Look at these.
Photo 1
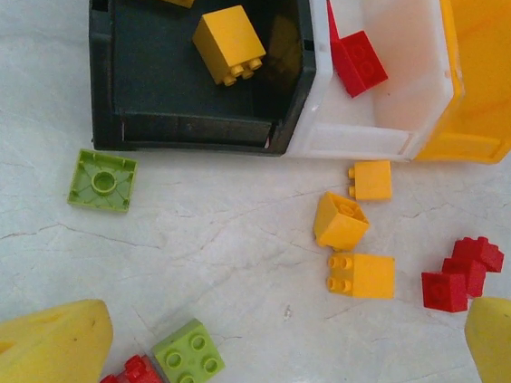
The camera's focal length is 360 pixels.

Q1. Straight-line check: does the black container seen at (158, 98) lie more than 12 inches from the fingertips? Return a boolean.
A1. false

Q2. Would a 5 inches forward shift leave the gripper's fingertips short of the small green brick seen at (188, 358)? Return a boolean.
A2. false

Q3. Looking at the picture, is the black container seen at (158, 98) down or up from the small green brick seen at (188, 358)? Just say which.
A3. up

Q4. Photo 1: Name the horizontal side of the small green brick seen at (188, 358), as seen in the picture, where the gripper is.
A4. right

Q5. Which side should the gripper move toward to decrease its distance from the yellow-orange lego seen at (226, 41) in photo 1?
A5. left

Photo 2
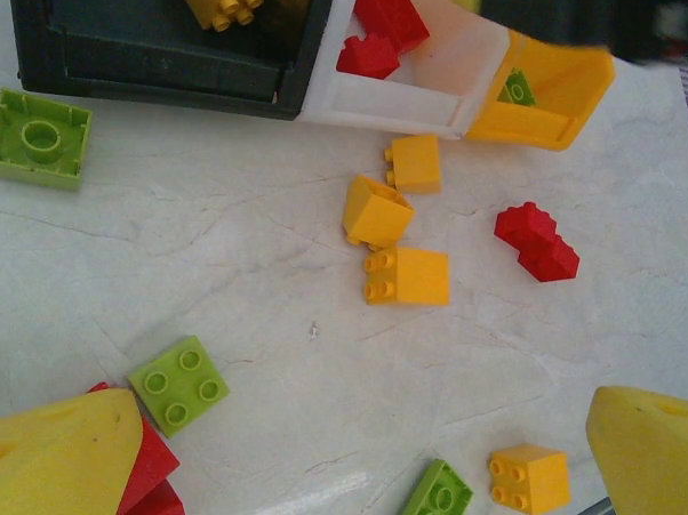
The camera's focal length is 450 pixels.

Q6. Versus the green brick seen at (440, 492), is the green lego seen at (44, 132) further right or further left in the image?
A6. left

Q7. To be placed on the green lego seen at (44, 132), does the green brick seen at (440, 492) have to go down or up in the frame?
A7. up

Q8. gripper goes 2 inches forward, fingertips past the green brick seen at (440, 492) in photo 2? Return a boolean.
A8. false

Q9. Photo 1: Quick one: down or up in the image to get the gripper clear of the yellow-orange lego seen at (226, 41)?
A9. down

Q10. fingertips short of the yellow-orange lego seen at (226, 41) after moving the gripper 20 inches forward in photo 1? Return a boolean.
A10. false

